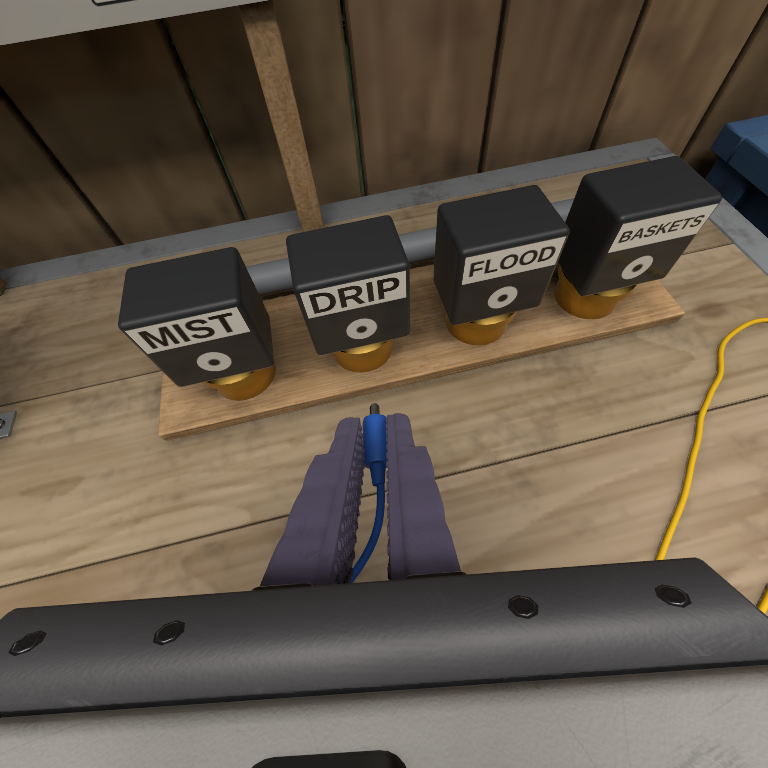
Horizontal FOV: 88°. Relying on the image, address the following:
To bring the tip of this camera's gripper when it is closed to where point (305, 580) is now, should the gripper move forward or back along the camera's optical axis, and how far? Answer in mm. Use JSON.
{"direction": "back", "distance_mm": 117}

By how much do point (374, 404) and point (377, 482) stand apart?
43 millimetres

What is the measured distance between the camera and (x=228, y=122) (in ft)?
1.296

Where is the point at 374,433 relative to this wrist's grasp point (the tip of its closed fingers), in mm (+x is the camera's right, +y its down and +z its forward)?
(-1, -2, -2)

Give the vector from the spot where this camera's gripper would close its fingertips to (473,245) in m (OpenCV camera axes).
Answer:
(0.057, -0.109, 0.029)

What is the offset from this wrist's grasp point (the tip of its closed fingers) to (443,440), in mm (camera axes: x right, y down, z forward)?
(49, 15, 95)

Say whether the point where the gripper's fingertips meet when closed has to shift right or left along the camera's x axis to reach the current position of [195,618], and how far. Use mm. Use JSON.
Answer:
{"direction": "left", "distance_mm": 28}

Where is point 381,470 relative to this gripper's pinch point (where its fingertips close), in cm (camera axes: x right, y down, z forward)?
(0.3, 1.5, -0.9)

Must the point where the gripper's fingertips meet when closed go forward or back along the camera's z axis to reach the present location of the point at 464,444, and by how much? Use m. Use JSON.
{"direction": "forward", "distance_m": 0.093}

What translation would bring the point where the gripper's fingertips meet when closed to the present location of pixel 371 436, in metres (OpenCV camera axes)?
(-0.002, -0.001, -0.003)

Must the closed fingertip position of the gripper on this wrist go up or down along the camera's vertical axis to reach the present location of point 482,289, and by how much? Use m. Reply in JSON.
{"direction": "up", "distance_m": 0.090}

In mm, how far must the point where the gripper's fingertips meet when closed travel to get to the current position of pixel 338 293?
90

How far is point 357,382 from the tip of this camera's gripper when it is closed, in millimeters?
117

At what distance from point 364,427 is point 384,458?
2.1 cm

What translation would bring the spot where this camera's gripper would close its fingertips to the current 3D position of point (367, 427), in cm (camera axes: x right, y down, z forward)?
(-0.4, -0.5, 0.1)

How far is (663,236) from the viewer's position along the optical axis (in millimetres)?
260

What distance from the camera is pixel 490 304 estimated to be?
0.279m

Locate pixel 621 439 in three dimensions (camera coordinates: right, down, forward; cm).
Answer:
(17.5, 4.1, 29.3)

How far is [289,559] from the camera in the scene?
3.85 inches
